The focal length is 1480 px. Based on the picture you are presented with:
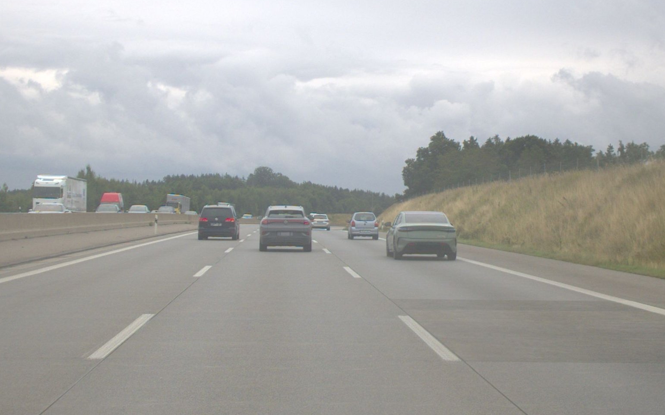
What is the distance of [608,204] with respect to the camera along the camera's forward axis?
6814 centimetres

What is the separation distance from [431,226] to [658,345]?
25.8 m

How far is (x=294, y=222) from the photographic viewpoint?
4948 cm

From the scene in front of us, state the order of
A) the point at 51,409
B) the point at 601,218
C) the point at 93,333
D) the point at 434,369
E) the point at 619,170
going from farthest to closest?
the point at 619,170
the point at 601,218
the point at 93,333
the point at 434,369
the point at 51,409

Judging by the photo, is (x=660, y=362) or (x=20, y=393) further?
(x=660, y=362)

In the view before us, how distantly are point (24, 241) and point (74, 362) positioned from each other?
33.2 m

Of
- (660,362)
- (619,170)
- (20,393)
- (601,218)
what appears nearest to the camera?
(20,393)

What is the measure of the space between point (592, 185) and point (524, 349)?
6536 centimetres

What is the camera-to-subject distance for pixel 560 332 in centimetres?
1814

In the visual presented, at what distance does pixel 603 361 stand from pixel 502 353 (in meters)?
1.19

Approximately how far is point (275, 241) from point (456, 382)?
37.0 meters

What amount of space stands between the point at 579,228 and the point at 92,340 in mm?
52940

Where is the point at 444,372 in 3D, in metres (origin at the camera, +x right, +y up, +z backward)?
(1.04, -1.52, -13.74)

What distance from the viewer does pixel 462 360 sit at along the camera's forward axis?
14.8 metres

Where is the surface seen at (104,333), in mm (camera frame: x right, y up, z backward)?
(-2656, -1459, -17147)

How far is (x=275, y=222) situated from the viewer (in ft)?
163

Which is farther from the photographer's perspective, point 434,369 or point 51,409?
point 434,369

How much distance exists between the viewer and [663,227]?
5237 cm

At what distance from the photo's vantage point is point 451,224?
42.4 meters

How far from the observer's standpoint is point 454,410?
1122 cm

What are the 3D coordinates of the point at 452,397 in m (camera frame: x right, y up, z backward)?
(0.96, -1.52, -11.88)

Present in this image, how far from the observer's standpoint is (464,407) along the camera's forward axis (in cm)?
1118
